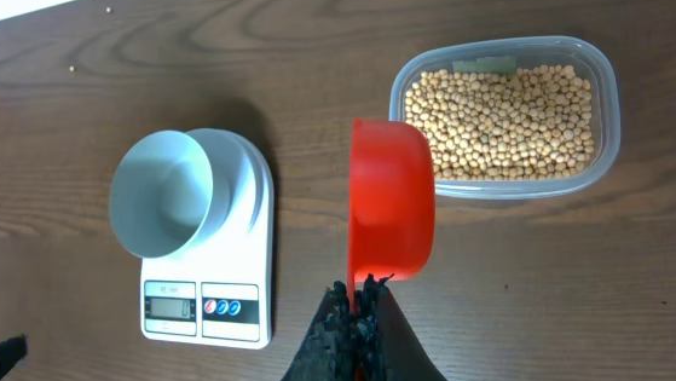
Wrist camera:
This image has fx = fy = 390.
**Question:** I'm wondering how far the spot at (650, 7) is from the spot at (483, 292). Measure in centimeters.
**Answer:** 28.6

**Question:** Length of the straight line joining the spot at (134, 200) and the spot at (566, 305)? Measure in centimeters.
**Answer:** 40.7

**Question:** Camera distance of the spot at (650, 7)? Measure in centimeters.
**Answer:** 32.7

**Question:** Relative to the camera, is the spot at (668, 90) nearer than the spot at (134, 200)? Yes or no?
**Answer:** Yes.

